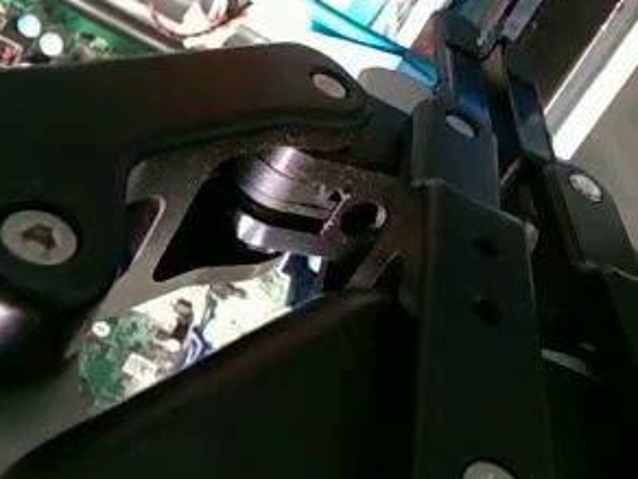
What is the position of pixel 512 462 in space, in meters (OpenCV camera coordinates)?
(0.016, 0.018, 0.071)

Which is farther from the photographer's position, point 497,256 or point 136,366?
point 136,366

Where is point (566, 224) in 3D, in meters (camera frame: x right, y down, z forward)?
(0.033, -0.002, 0.114)

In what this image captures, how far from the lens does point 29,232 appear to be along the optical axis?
7.6 centimetres

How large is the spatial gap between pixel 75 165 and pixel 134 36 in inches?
9.85

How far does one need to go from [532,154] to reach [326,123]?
37mm

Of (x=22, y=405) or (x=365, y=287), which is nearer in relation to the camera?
(x=22, y=405)

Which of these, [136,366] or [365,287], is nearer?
[365,287]

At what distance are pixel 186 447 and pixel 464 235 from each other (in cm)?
4.0

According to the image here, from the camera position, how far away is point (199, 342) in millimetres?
376

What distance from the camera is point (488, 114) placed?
0.134 m

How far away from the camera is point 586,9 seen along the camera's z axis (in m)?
0.162

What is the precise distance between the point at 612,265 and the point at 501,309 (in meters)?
0.029

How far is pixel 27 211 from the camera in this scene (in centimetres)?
7.8

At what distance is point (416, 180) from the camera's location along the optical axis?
4.22 inches

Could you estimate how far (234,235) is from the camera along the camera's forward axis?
0.375 feet

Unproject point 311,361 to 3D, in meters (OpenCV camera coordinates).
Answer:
(-0.001, 0.011, 0.082)

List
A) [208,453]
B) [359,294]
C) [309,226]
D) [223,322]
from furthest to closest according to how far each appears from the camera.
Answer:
[223,322], [309,226], [359,294], [208,453]

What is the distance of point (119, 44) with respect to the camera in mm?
317

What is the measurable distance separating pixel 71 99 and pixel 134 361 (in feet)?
1.008

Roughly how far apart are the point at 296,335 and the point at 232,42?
10.08 inches

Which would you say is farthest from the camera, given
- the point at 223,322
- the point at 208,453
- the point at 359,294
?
the point at 223,322

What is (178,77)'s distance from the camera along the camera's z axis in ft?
0.330
